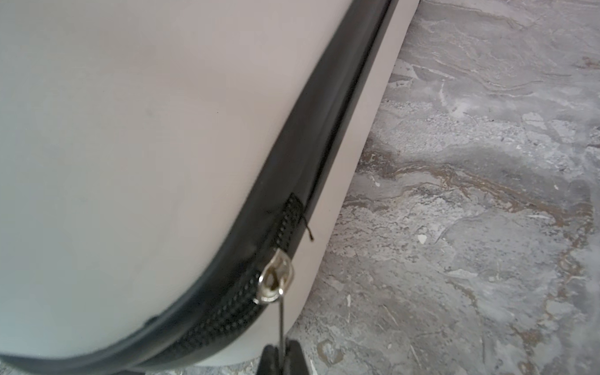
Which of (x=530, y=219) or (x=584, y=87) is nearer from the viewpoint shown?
(x=530, y=219)

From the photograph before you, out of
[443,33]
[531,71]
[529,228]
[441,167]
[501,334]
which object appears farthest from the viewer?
[443,33]

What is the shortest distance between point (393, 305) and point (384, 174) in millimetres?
88

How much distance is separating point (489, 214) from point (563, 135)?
8.1 cm

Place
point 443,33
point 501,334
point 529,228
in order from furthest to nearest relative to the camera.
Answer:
point 443,33 > point 529,228 > point 501,334

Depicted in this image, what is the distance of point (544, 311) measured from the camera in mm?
160

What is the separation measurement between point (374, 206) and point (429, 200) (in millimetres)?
35

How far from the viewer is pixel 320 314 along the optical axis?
17.5 centimetres

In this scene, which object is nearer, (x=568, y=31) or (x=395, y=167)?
(x=395, y=167)

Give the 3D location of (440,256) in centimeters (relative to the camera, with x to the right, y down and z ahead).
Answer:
(8.3, 3.9, 18.3)

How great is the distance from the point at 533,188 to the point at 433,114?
82 millimetres

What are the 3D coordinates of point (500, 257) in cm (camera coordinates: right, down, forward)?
(11.3, 3.8, 17.7)

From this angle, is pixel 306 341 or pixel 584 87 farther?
pixel 584 87

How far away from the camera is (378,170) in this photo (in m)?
0.224

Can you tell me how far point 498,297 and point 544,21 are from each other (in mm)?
249

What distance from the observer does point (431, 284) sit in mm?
175

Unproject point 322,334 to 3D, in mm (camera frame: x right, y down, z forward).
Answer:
(12, 79, 169)

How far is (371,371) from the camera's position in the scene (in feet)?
0.511

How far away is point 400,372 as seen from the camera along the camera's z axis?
0.154 m

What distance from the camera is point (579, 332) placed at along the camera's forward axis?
15.3cm

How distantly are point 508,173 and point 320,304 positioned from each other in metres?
0.148

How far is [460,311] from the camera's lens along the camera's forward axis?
0.165m

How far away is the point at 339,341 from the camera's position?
0.166 m
